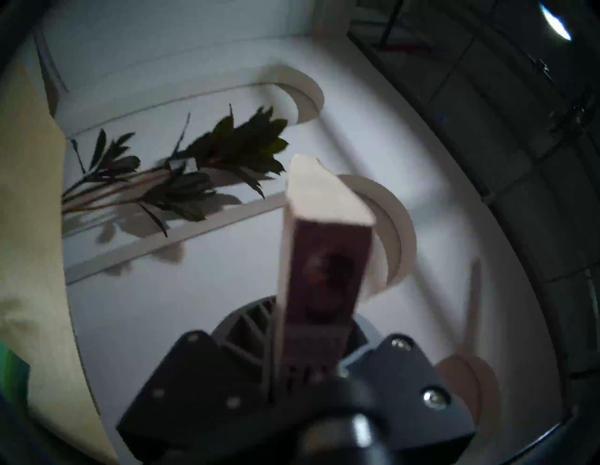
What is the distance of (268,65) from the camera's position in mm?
1896

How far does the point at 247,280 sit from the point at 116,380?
920 mm

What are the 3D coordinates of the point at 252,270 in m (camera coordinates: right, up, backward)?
(-0.269, -0.233, -1.372)

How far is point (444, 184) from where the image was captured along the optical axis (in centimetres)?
165.8

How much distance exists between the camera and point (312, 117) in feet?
6.325

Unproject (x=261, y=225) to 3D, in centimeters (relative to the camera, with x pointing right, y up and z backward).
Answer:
(-23.4, 4.3, -149.4)

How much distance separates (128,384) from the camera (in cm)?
101.7

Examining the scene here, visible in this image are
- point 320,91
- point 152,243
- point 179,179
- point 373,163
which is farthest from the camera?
point 320,91

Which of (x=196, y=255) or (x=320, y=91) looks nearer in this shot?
(x=196, y=255)

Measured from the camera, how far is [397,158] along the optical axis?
166.2cm

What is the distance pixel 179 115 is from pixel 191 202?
1003 millimetres

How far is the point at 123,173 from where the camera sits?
1095mm

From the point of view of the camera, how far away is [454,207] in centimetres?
158.9

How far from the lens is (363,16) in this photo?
2.880 metres

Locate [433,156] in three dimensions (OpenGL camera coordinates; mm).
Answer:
(1113, 622, -1750)

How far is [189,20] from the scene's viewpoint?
1.594 meters

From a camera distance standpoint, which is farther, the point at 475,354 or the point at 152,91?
the point at 152,91

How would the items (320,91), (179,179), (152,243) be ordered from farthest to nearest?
(320,91) → (152,243) → (179,179)

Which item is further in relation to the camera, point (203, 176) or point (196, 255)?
point (196, 255)

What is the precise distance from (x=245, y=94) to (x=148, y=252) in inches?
61.56

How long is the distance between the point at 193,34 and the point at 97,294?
2.234 metres

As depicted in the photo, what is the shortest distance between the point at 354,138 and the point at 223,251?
123.3cm

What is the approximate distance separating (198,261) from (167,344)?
1.605 ft
